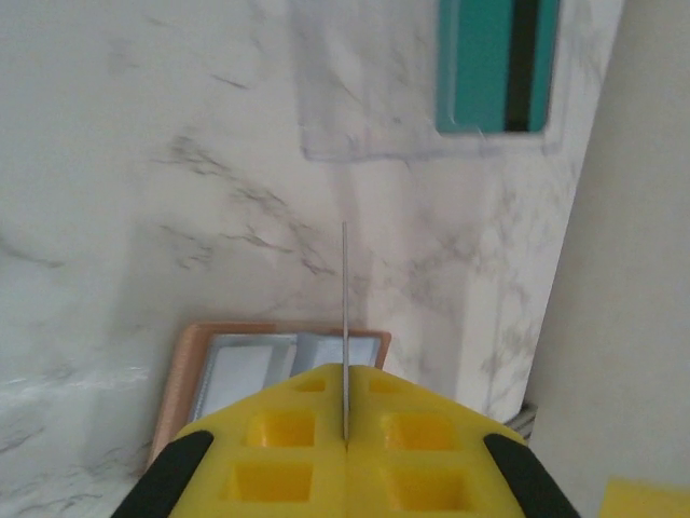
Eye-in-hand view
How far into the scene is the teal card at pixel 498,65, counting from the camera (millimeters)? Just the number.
205
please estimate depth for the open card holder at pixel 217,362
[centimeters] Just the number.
20.3
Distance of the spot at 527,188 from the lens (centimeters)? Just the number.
45.8
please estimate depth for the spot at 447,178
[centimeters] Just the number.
33.8
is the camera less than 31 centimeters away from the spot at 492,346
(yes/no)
no
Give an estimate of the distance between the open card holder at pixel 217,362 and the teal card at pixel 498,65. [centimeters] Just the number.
19.9
